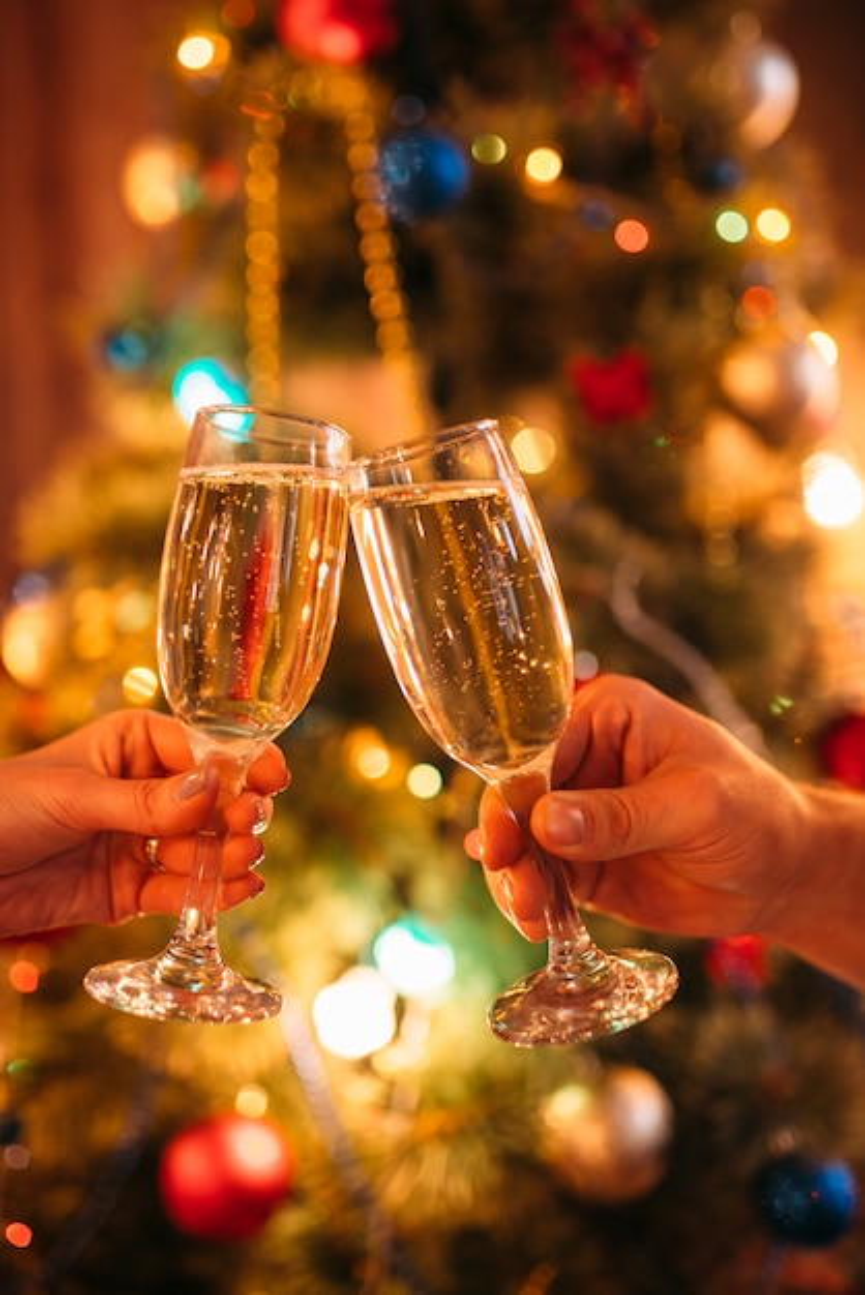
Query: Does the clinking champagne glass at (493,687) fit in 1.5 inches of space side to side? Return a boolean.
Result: False
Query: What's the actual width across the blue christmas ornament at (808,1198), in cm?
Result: ~5.2 centimetres.
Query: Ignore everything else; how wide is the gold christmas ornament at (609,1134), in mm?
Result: ~75 millimetres.
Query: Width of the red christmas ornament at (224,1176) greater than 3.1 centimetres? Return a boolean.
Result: True
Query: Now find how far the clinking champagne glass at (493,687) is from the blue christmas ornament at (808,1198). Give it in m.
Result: ~0.453 metres.
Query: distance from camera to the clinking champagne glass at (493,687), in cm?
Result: ~80.2 centimetres.
